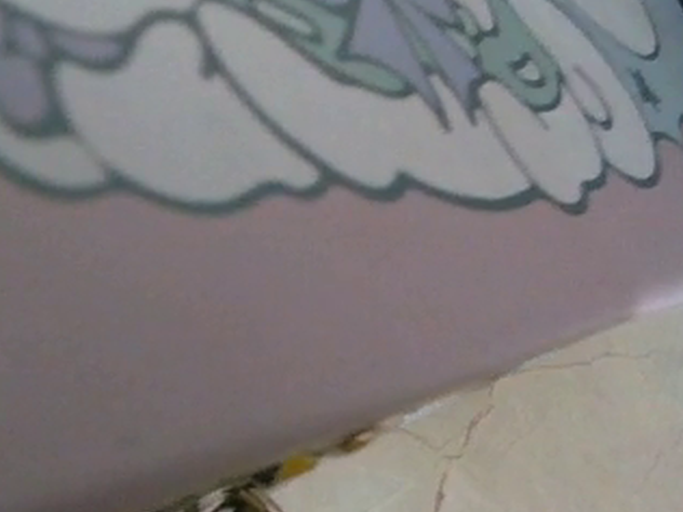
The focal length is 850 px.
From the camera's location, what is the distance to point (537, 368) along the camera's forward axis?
206 millimetres

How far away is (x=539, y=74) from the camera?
0.072 m

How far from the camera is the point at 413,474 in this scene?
15.4 cm

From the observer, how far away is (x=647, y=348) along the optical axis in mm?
260

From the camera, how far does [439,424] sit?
0.167 meters

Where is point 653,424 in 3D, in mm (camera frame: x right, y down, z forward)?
(87, 47, 238)

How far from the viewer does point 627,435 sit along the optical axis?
22.3 centimetres

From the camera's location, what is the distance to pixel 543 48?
7.5cm

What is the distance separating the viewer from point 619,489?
0.205 metres

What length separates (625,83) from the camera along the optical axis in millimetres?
84
